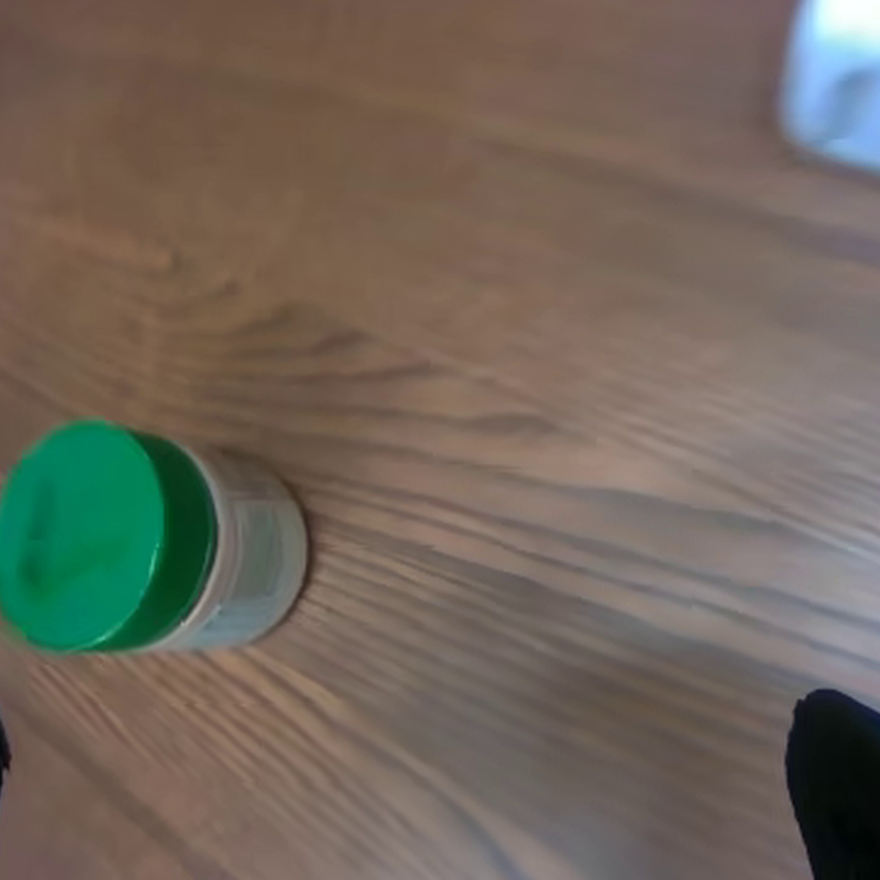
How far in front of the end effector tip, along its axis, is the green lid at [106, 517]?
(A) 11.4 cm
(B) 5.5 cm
(A) 11.4 cm
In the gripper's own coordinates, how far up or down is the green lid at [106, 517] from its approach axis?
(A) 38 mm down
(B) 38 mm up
(A) 38 mm down
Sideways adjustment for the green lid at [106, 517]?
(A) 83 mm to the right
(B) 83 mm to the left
(B) 83 mm to the left
